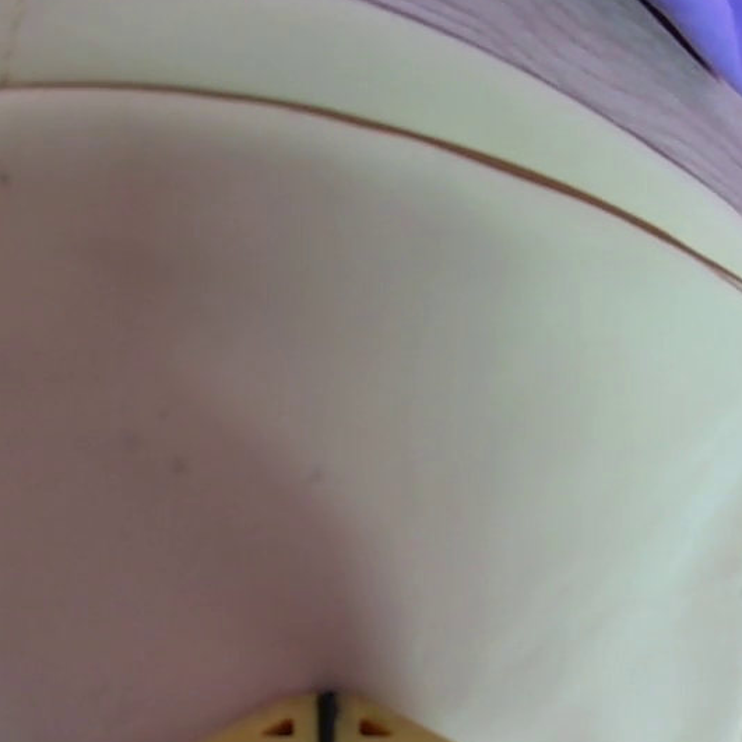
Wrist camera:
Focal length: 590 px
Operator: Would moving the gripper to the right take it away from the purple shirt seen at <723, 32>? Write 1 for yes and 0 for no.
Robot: 0
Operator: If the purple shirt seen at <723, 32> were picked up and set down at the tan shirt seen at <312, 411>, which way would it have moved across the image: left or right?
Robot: Left.
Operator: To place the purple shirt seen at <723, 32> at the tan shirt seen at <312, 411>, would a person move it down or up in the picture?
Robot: Down.
